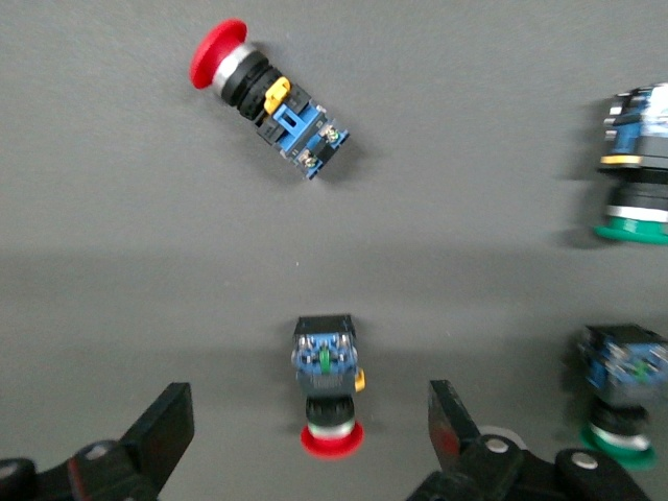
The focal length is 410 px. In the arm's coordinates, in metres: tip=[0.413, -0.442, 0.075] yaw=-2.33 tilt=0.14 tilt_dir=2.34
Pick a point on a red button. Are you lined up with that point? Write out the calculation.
Red button: pixel (328, 384)
Where the gripper would land: (318, 344)
Offset right in the image: about 0.005 m
Offset up in the image: about -0.024 m
Image right, in the arm's axes = (cos(yaw), sin(yaw)) = (cos(-2.33), sin(-2.33)) = (-0.688, -0.725)
Image up, in the arm's axes = (-sin(yaw), cos(yaw)) = (0.725, -0.688)
Move = offset right * image right + offset up * image up = 0.005 * (-0.688, -0.725) + (-0.024) * (0.725, -0.688) = (-0.021, 0.013) m
New position = tip + move = (0.413, -0.442) + (-0.021, 0.013) = (0.392, -0.429) m
Length of the move = sqrt((-0.021)^2 + 0.013^2) = 0.025 m
Lined up (within 0.02 m)? 0.025 >= 0.02, so no
